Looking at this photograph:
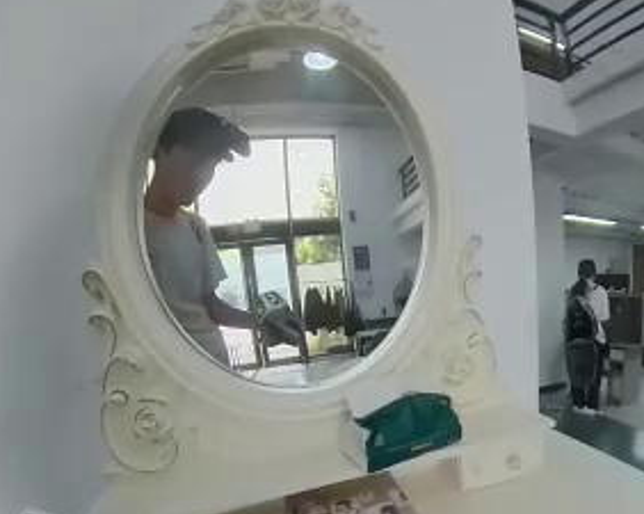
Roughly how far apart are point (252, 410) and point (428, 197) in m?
0.431

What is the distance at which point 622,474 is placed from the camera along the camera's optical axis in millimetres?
318

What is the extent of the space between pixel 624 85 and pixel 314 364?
276.3 centimetres

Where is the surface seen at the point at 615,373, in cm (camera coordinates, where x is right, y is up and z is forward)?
(305.1, -104.4, 262.1)

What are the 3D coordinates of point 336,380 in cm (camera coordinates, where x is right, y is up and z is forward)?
(1.6, -18.7, 52.2)

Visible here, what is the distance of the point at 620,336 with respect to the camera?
8.564ft

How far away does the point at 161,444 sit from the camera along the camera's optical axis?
1.546 ft

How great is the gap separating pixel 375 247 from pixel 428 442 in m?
0.322

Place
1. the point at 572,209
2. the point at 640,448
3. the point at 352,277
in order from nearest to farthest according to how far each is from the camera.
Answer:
the point at 352,277
the point at 640,448
the point at 572,209

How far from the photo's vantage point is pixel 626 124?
79.00 inches

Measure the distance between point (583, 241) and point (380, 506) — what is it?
5001 mm

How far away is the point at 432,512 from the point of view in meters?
0.366

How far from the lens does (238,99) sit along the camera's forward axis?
0.591 meters

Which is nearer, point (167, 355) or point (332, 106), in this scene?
point (167, 355)

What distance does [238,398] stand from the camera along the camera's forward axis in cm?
49.5

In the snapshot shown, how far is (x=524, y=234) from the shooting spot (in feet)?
2.031

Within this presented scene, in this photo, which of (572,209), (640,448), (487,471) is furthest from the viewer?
(572,209)

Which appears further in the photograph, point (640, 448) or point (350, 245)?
point (640, 448)

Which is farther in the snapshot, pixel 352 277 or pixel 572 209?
pixel 572 209

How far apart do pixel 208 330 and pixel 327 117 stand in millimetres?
379

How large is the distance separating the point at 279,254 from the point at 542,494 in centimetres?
55.1

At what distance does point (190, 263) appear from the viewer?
54.5 centimetres

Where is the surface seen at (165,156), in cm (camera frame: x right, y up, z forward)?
(-23.4, 15.5, 55.7)
